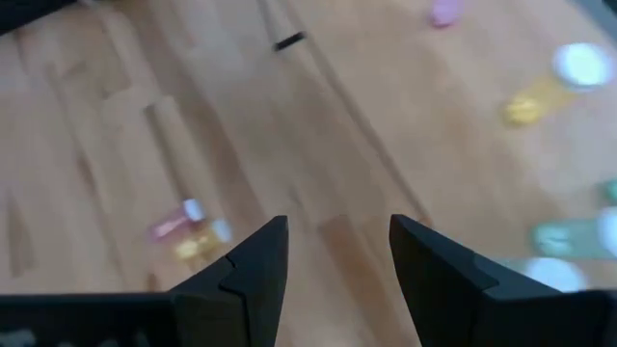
**Question:** Is the white cap located at 581,61 still farther away than 4 centimetres along the line the tool tip is pointing? Reply YES or NO.
**Answer:** YES.

**Question:** How much left-right adjustment before the fingers are lined up with the white cap located at 581,61 (centimeters)? No need to be exact.
**Answer:** 13 centimetres to the right.

**Question:** Going by the picture from the wrist, should the gripper shift up or shift down to point at the white cap located at 581,61?
**Answer:** Up.

